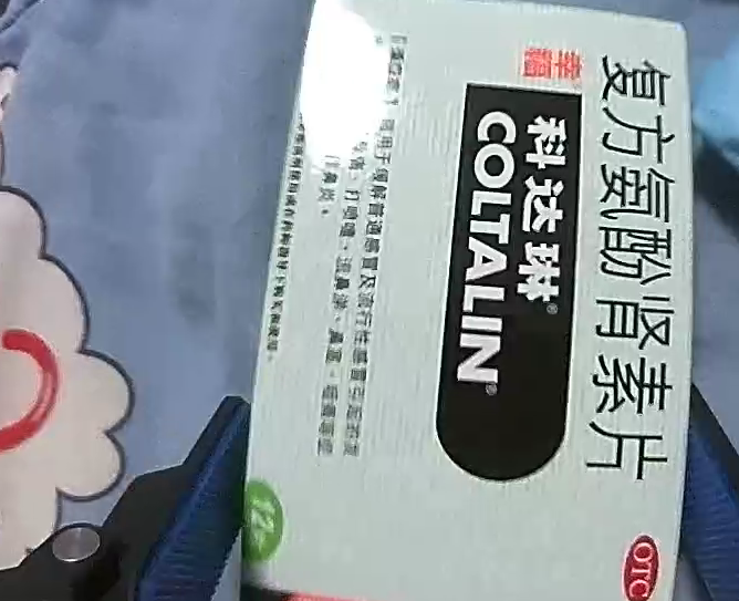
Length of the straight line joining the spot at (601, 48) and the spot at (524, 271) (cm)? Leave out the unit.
4.2
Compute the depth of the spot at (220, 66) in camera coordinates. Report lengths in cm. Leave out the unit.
14.9
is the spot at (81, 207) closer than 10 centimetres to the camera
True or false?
False
